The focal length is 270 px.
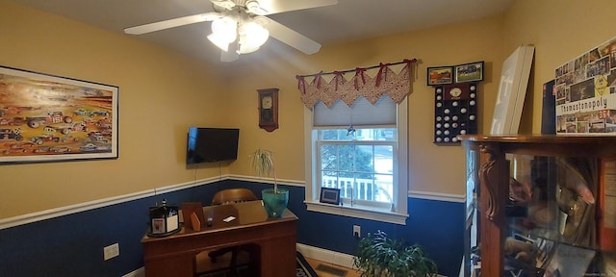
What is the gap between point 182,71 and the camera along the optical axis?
317 cm

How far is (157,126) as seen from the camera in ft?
9.54

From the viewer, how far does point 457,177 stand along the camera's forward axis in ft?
7.94

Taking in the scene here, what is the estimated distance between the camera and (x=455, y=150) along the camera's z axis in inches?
95.0

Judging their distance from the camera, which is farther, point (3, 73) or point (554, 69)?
point (3, 73)

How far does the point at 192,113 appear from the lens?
330 centimetres

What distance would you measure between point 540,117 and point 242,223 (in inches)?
83.4

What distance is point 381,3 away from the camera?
2029 mm

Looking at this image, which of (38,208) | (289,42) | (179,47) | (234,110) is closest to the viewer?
(289,42)

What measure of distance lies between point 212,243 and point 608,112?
2.25 metres

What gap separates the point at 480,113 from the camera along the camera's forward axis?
2.34 metres

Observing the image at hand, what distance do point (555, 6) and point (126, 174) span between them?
3462 mm

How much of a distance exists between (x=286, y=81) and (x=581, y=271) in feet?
9.58

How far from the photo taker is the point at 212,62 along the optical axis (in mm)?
3500

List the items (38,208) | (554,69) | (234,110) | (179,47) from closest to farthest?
1. (554,69)
2. (38,208)
3. (179,47)
4. (234,110)

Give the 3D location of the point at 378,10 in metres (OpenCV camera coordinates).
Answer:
(0.57, -1.03, 2.14)

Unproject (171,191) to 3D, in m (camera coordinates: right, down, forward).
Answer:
(-1.55, 0.61, 3.04)

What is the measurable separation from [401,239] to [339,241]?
0.70 m

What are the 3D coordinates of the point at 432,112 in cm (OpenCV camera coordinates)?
(117, -25, 250)

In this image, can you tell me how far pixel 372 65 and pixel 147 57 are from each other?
236 cm

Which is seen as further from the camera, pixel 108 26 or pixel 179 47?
pixel 179 47

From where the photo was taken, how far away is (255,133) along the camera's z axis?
139 inches

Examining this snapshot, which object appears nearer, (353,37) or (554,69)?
(554,69)
